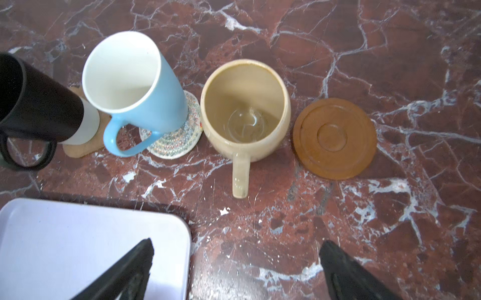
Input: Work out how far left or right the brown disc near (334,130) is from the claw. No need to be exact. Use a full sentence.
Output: Relative to the jaws, the side-to-side position of the brown disc near (334,130) is 14 cm to the right.
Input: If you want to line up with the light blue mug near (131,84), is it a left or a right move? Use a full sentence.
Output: Relative to my fingers, the light blue mug near (131,84) is on my left.
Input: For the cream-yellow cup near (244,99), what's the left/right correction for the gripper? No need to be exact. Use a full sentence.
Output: Relative to the jaws, the side-to-side position of the cream-yellow cup near (244,99) is 2 cm to the right.
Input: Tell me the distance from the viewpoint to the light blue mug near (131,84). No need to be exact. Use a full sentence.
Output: The estimated depth of the light blue mug near (131,84) from the camera is 22 cm.
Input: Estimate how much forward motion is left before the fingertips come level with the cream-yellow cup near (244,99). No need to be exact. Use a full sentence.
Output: Looking down the gripper's axis, the fingertips are behind the cream-yellow cup near (244,99) by 18 cm.
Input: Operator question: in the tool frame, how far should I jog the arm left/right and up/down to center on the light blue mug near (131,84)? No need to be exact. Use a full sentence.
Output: The alignment correction needed for the light blue mug near (131,84) in the gripper's own frame is 13 cm to the left and 6 cm up.
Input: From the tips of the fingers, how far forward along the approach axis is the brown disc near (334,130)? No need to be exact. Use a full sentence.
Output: The approach depth from the fingertips to the brown disc near (334,130) is about 16 cm.
